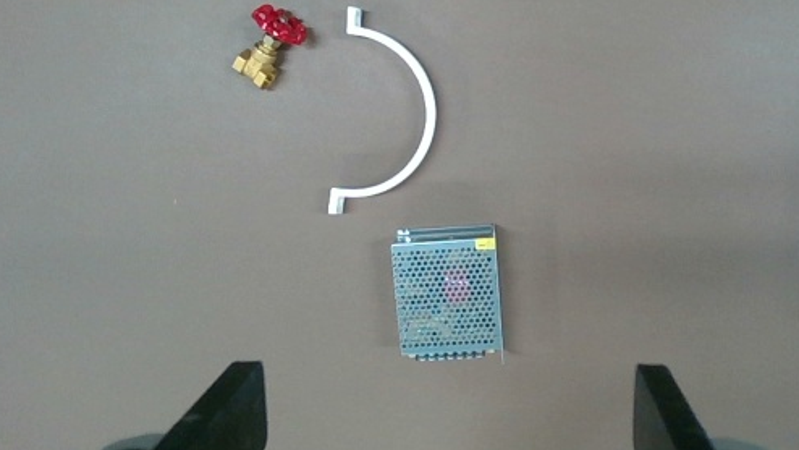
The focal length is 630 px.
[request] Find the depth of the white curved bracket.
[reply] 60.0 centimeters
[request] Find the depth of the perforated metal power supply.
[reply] 59.0 centimeters
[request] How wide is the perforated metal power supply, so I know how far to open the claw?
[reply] 9.8 centimeters
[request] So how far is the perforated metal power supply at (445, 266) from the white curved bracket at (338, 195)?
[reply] 12.3 centimeters
